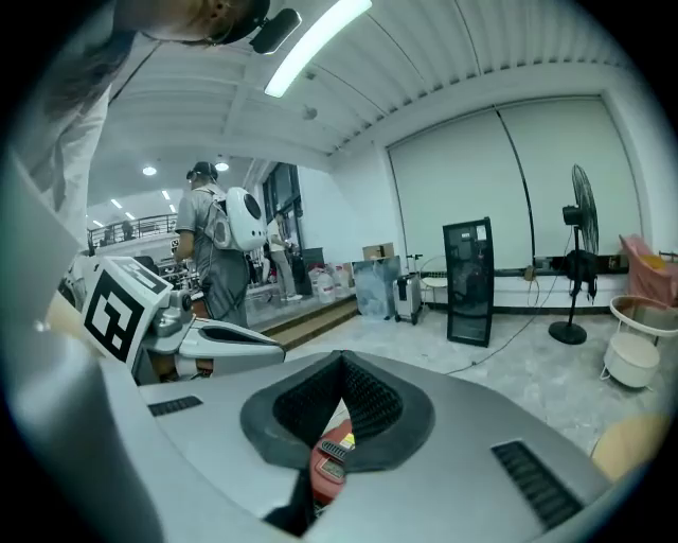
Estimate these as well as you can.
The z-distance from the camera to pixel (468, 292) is 1.14 m.
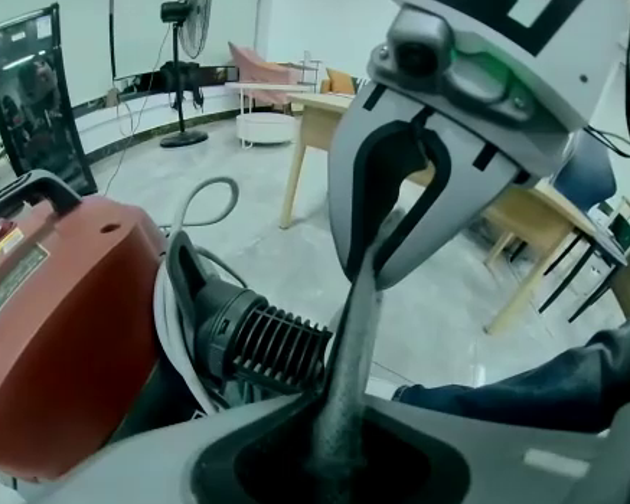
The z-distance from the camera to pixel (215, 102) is 2.20 m.
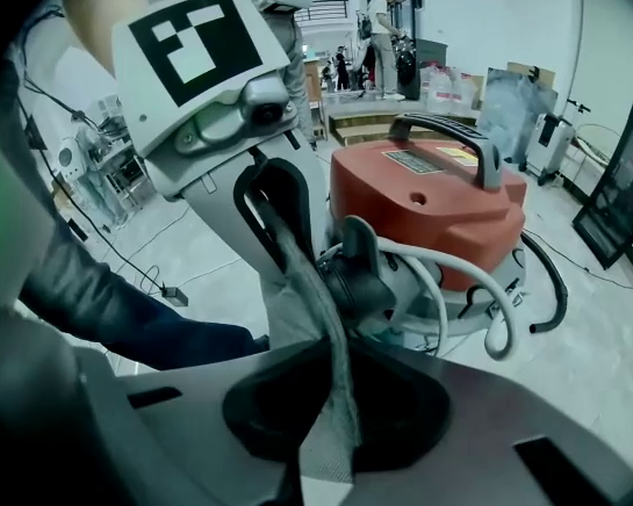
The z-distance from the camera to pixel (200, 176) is 0.09 m.
